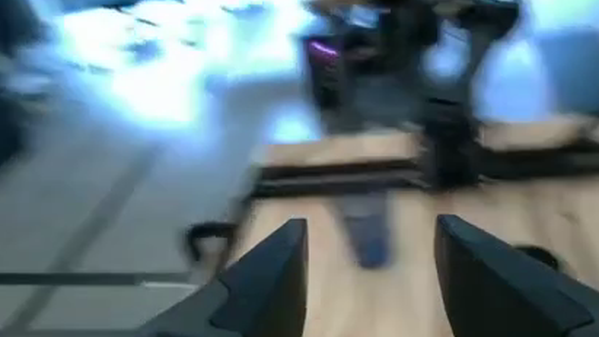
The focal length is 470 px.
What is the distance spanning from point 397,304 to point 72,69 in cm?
457.9

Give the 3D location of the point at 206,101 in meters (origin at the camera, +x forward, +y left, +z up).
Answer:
(3.342, 0.650, 0.472)

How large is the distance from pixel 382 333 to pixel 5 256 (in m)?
2.33

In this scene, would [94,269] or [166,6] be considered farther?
[166,6]

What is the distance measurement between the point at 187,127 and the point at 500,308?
10.181 ft

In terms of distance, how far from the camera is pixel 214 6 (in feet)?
15.16

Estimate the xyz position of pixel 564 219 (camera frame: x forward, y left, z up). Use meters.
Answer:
(0.682, -0.395, -0.076)

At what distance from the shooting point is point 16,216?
2634 millimetres

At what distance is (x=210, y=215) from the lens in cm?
225.4

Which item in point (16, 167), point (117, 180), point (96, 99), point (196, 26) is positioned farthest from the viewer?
point (196, 26)

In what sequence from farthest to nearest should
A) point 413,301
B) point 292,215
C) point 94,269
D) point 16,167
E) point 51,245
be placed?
point 16,167 → point 51,245 → point 94,269 → point 292,215 → point 413,301

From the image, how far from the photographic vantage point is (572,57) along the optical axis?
2708 mm

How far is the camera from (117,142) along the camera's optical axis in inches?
122.25

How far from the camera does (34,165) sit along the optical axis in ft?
10.14

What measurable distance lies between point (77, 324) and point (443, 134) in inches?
66.97

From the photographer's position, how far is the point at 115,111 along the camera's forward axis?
3.51 m

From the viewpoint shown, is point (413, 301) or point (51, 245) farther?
point (51, 245)

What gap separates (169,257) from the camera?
81.69 inches

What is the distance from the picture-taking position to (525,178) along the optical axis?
76.5 cm

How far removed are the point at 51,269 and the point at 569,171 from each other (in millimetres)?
2179

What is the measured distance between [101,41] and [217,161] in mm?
2977

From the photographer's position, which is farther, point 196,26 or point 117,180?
point 196,26

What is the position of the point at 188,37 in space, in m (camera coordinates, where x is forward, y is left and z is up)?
(4.425, 1.028, 1.225)
